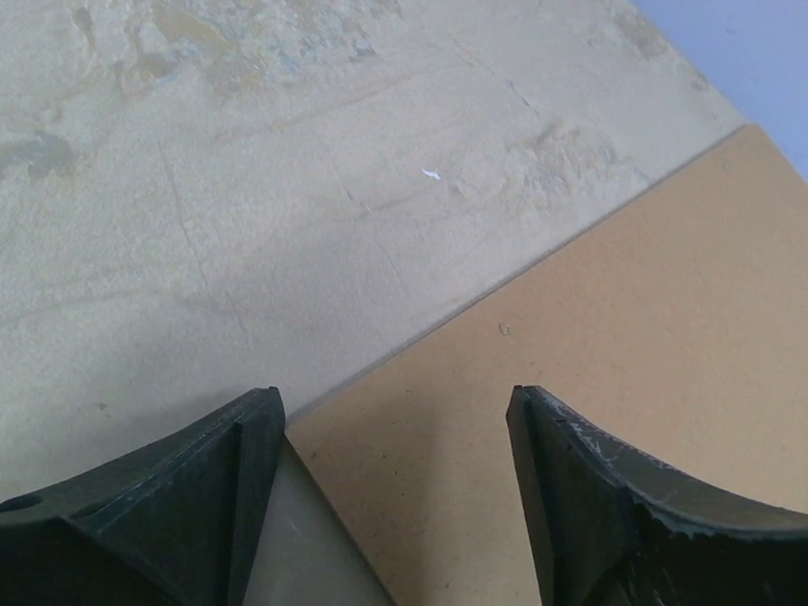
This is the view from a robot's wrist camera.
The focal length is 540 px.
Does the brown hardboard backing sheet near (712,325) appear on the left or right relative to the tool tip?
Hmm, right.

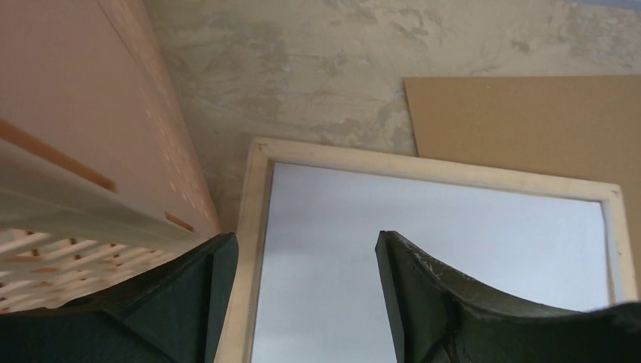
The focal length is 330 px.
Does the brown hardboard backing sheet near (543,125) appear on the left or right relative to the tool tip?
Hmm, right.

